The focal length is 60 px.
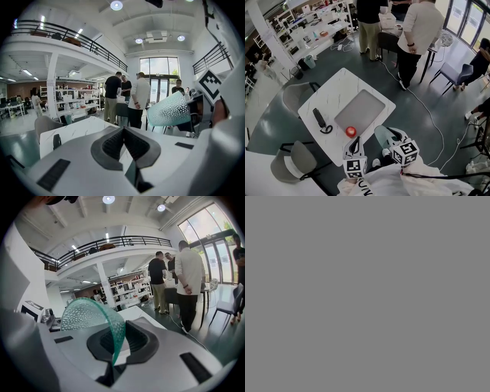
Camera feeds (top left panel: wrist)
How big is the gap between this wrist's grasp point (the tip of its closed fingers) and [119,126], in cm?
193.6

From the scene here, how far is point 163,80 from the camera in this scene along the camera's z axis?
4.289m

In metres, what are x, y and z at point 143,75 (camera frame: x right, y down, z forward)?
(0.537, -0.560, 1.324)

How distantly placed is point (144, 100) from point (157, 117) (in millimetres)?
1132

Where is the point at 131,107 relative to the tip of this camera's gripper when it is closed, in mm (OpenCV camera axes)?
(187, 137, 1112)

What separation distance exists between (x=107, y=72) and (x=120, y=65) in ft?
4.425

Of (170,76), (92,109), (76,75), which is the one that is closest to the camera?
(76,75)

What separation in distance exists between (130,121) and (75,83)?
6886mm

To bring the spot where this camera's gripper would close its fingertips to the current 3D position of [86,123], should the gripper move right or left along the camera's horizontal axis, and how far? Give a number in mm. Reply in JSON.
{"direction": "left", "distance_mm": 441}

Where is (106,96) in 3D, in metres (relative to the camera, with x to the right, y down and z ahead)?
(-0.482, -0.070, 1.719)

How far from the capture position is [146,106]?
145.3cm

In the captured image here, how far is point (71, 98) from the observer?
172.3 centimetres

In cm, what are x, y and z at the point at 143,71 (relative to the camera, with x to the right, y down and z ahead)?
(203.0, -251.3, 492.6)

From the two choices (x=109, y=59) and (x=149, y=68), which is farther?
(x=149, y=68)

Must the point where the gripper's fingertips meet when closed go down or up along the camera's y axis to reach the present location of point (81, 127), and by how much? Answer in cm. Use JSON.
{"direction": "down", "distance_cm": 25.5}

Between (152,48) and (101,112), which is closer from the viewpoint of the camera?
(101,112)

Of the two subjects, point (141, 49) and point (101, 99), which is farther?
point (141, 49)

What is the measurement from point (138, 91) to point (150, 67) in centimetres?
488.8

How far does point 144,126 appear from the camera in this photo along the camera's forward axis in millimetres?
1860

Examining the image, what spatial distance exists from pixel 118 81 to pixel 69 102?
1.952 m

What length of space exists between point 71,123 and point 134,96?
2.146 meters

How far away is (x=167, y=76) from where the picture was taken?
4.047m

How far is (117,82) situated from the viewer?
1.597 meters

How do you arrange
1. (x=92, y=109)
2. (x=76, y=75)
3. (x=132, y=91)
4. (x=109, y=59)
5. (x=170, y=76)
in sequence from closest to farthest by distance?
(x=132, y=91)
(x=76, y=75)
(x=92, y=109)
(x=109, y=59)
(x=170, y=76)

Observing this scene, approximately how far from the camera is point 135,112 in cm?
121.7

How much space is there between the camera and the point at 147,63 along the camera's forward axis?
4684 mm

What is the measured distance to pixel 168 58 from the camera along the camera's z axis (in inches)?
147.80
